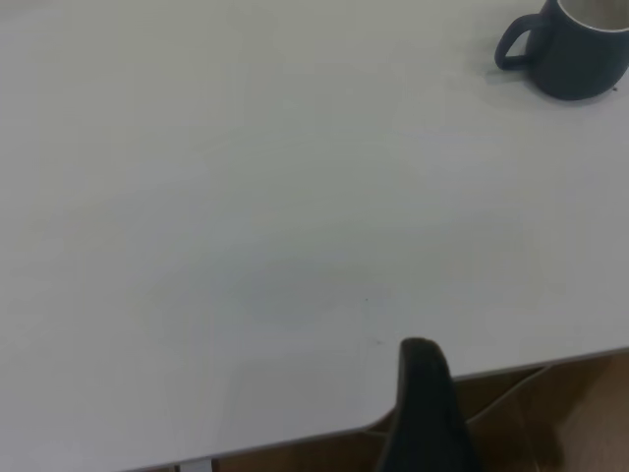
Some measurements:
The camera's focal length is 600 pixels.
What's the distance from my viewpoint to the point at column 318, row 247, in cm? 51.5 cm
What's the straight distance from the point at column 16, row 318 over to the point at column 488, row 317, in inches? 15.0 in
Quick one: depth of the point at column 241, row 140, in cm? 56.3 cm
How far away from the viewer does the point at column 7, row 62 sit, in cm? 60.3 cm
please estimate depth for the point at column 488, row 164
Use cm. 54.9 cm
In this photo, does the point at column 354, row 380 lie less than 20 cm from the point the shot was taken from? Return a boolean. false
